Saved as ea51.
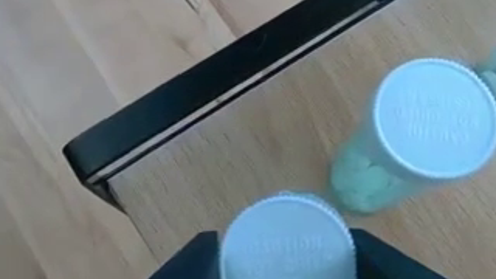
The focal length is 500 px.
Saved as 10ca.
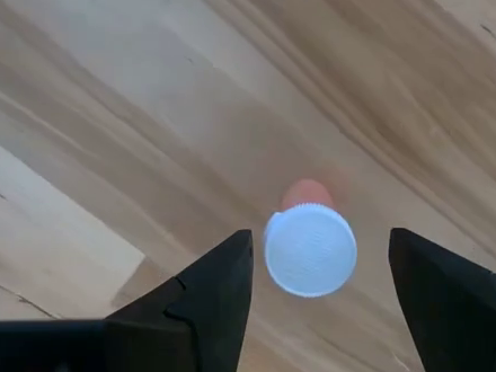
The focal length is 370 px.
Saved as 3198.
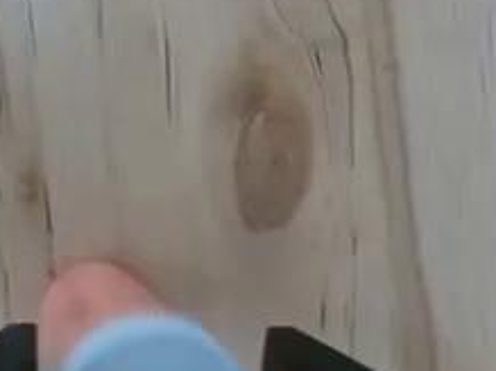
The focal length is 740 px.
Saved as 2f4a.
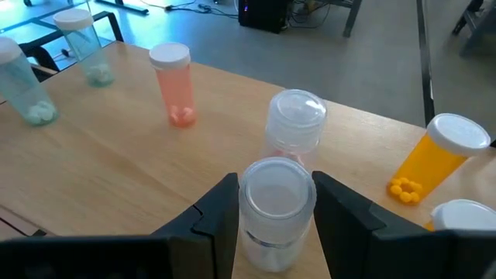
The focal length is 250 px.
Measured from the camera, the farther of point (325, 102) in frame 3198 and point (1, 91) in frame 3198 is point (325, 102) in frame 3198.
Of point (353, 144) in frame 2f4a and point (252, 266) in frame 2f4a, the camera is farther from point (353, 144) in frame 2f4a.
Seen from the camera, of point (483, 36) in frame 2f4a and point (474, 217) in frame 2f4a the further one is point (483, 36) in frame 2f4a.
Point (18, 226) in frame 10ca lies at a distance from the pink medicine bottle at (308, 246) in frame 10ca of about 15cm.
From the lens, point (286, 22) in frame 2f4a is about 279cm away.
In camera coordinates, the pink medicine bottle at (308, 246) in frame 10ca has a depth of 10cm.
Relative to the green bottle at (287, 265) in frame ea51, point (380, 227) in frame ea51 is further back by 7cm.
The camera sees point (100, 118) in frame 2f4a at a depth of 21cm.
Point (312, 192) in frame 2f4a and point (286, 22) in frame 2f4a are 303cm apart.
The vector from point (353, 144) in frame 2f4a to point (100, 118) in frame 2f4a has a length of 21cm.
